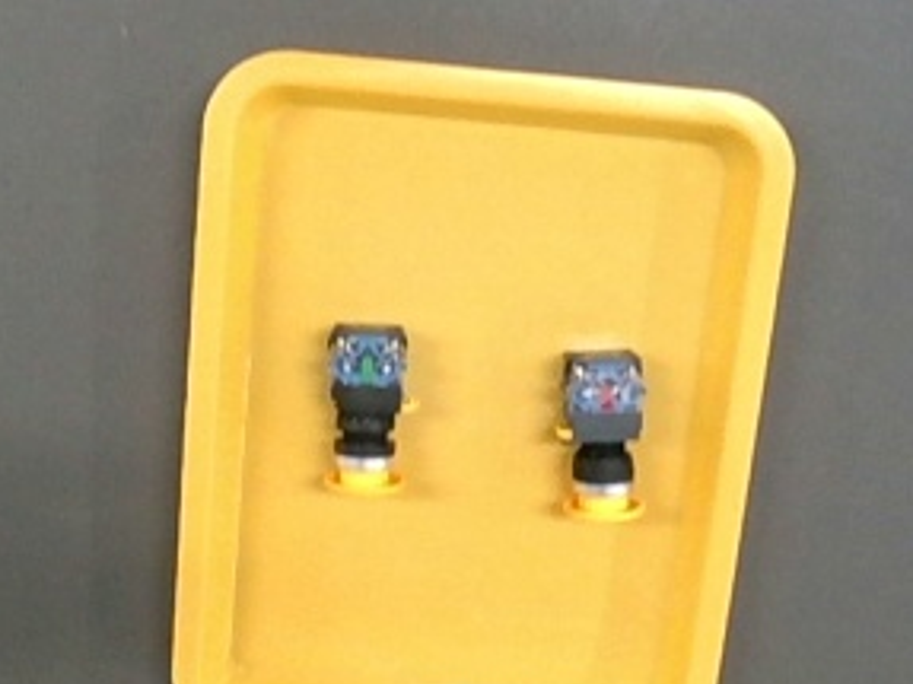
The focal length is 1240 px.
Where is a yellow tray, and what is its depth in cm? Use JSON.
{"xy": [520, 217], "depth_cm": 57.9}
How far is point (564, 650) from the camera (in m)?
0.622
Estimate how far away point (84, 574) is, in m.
0.620
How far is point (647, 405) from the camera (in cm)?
59.5
